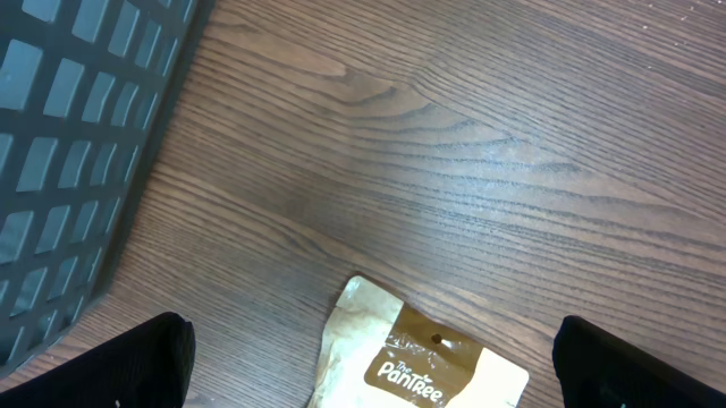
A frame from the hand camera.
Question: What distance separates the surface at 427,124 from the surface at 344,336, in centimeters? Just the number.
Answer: 16.3

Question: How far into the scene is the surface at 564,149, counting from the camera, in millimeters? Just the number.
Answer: 267

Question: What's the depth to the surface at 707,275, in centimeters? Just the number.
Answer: 27.0

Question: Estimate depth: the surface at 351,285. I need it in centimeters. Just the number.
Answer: 27.3

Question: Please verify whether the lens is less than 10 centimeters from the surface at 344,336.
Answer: No.

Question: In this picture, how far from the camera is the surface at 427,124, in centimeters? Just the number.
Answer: 26.9

